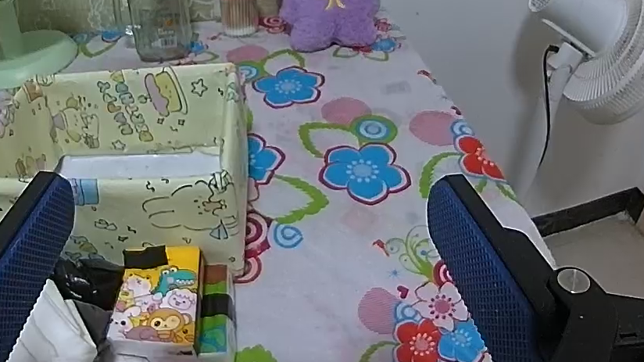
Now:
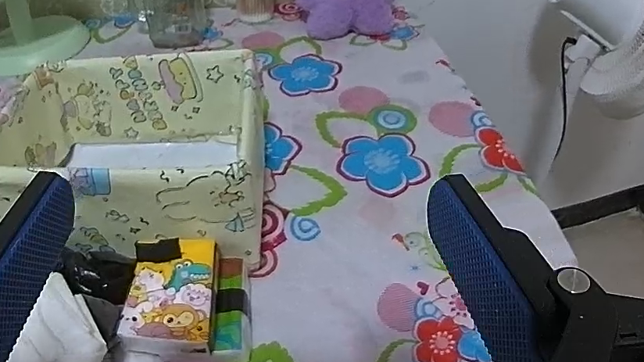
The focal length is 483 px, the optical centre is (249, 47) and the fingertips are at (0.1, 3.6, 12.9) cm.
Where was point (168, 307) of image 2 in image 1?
[155, 311]
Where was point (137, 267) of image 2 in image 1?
[125, 274]
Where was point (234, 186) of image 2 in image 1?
[216, 195]
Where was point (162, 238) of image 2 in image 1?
[149, 245]
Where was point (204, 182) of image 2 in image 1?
[188, 191]
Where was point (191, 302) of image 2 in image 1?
[177, 307]
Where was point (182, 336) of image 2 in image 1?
[169, 339]
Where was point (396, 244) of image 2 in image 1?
[377, 250]
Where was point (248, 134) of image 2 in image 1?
[230, 145]
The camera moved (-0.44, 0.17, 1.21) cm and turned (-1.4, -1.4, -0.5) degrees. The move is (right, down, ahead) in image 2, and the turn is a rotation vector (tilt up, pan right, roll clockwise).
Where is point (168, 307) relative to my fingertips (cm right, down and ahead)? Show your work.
Match in image 1: (155, 311)
Lens distortion: too large to triangulate
Depth ≈ 23.7 cm
Right of the camera ≈ -4.5 cm
Down from the camera ≈ 14.4 cm
From the fingertips = (right, down, depth) − fingertips = (-4.5, 14.4, 23.7) − (0.1, 3.6, 12.9) = (-4.6, 10.8, 10.8) cm
Would the fingertips close on that exact spot? no
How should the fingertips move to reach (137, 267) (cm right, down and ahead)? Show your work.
Match in image 1: (125, 274)
Lens distortion: too large to triangulate
Depth ≈ 26.3 cm
Right of the camera ≈ -6.7 cm
Down from the camera ≈ 13.2 cm
From the fingertips = (right, down, depth) − fingertips = (-6.7, 13.2, 26.3) − (0.1, 3.6, 12.9) = (-6.8, 9.6, 13.4) cm
Would the fingertips close on that exact spot? no
